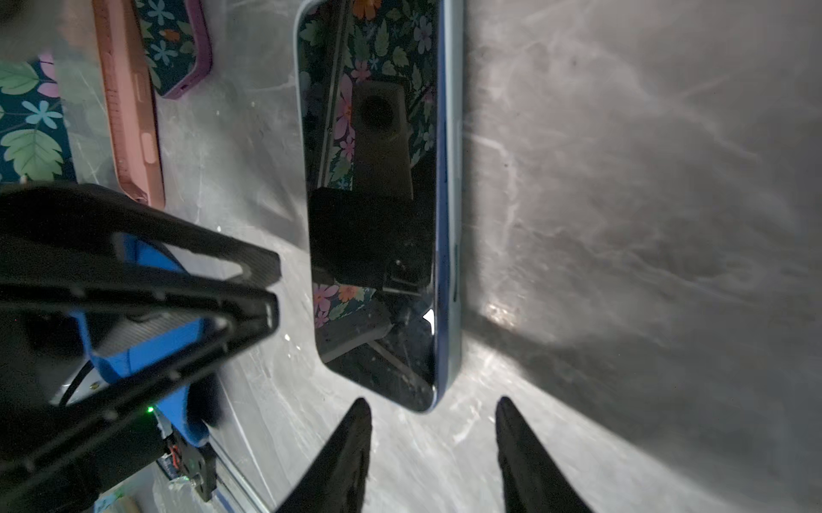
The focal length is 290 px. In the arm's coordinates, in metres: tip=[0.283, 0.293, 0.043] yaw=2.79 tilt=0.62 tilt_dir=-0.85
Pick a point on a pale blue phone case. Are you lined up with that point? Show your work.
Pale blue phone case: at (454, 178)
Going straight down, the gripper lands at: (444, 389)
Offset right in the image ≈ 0.000 m
Offset up in the image ≈ 0.070 m
Image right, in the arm's axes = (cos(yaw), sin(yaw)) = (cos(2.79), sin(2.79)) = (-0.939, 0.344)
Image up, in the arm's axes = (-sin(yaw), cos(yaw)) = (-0.344, -0.939)
Move = offset right × image right + offset up × image up = 0.000 × (-0.939, 0.344) + 0.070 × (-0.344, -0.939) = (-0.024, -0.066) m
New position = tip + move = (0.283, 0.293) + (-0.024, -0.066) = (0.259, 0.227) m
Distance to move = √((-0.024)² + (-0.066)²) = 0.070 m
Lined up (within 0.02 m)? 0.070 ≥ 0.02, so no
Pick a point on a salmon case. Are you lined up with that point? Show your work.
Salmon case: at (132, 102)
Going straight down, the gripper lands at: (444, 389)
Offset right in the image ≈ -0.262 m
Offset up in the image ≈ 0.127 m
Image right, in the arm's axes = (cos(yaw), sin(yaw)) = (cos(2.79), sin(2.79)) = (-0.939, 0.344)
Image up, in the arm's axes = (-sin(yaw), cos(yaw)) = (-0.344, -0.939)
Move = offset right × image right + offset up × image up = -0.262 × (-0.939, 0.344) + 0.127 × (-0.344, -0.939) = (0.202, -0.209) m
New position = tip + move = (0.283, 0.293) + (0.202, -0.209) = (0.485, 0.084) m
Distance to move = √(0.202² + (-0.209)²) = 0.291 m
Lined up (within 0.02 m)? 0.291 ≥ 0.02, so no
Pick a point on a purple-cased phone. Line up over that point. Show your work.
Purple-cased phone: at (178, 44)
Going straight down, the gripper lands at: (444, 389)
Offset right in the image ≈ -0.188 m
Offset up in the image ≈ 0.148 m
Image right, in the arm's axes = (cos(yaw), sin(yaw)) = (cos(2.79), sin(2.79)) = (-0.939, 0.344)
Image up, in the arm's axes = (-sin(yaw), cos(yaw)) = (-0.344, -0.939)
Move = offset right × image right + offset up × image up = -0.188 × (-0.939, 0.344) + 0.148 × (-0.344, -0.939) = (0.126, -0.204) m
New position = tip + move = (0.283, 0.293) + (0.126, -0.204) = (0.409, 0.089) m
Distance to move = √(0.126² + (-0.204)²) = 0.240 m
Lined up already (within 0.02 m)? 0.240 ≥ 0.02, so no
